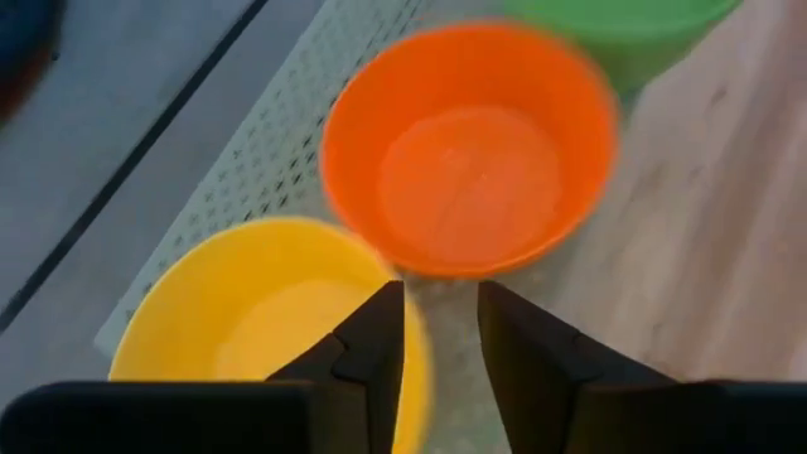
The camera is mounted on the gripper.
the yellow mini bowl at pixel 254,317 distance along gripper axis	69 millimetres
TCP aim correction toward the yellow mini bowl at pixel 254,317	left: 82 millimetres, then down: 48 millimetres
